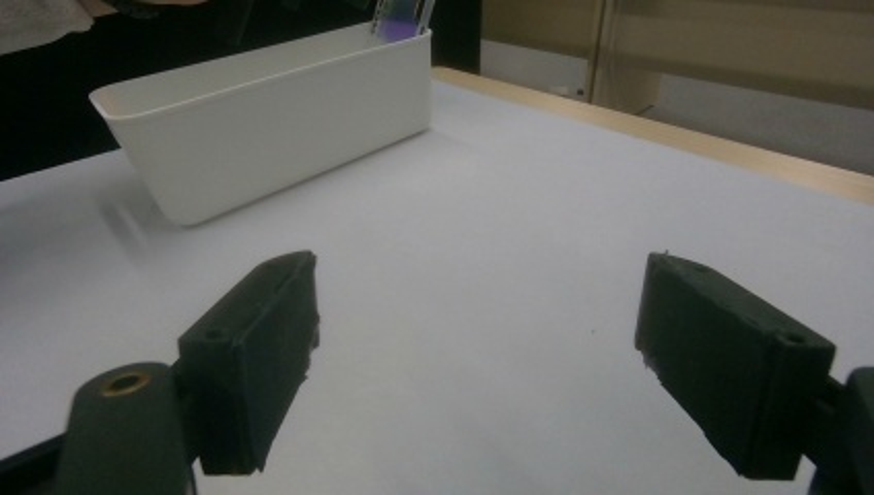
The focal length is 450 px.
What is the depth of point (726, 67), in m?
1.44
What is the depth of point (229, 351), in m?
0.06
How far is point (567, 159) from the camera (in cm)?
39.5
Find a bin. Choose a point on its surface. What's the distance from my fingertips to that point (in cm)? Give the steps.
Where the fingertips would meet: at (471, 273), depth ≈ 11.2 cm
Bin: at (279, 114), depth ≈ 34.6 cm
Forward = object depth - fingertip depth = 34.6 - 11.2 = 23.4 cm
Right of the fingertips ≈ -13.0 cm
Down from the fingertips ≈ -10.9 cm
Total distance = sqrt(forward^2 + right^2 + down^2) = sqrt(23.4^2 + (-13.0)^2 + (-10.9)^2) = 28.9 cm
